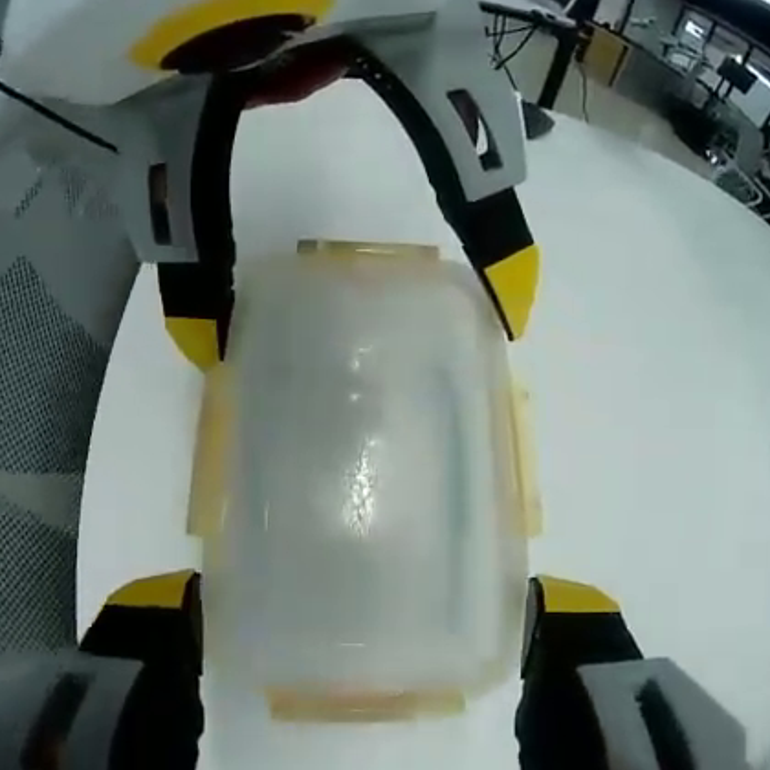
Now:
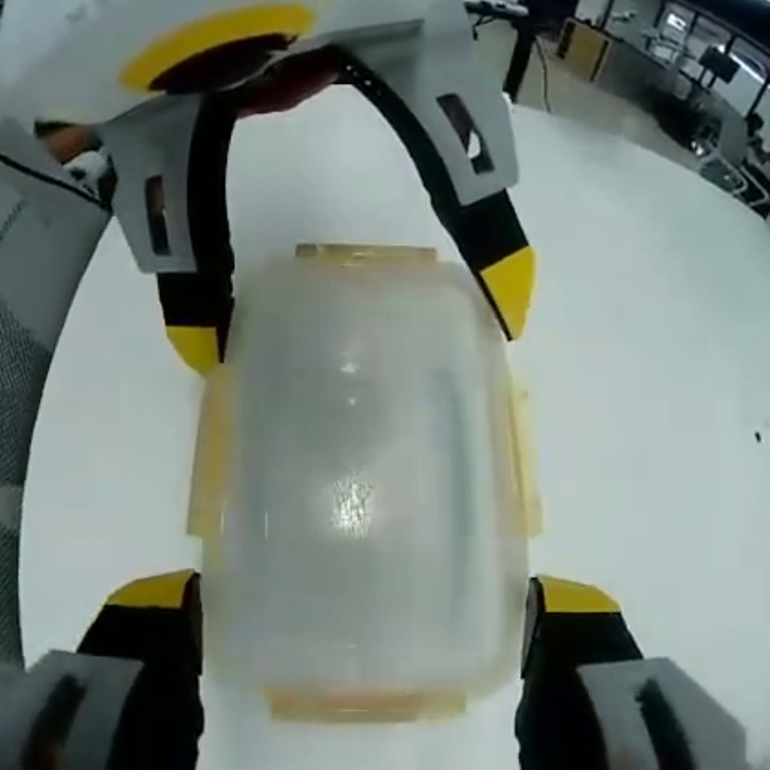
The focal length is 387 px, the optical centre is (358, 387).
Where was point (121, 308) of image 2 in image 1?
hidden
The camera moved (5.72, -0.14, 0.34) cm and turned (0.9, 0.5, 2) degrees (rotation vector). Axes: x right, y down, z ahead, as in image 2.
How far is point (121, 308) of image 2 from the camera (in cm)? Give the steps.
Match in image 1: hidden, so can't triangulate
Estimated depth ≈ 23.3 cm
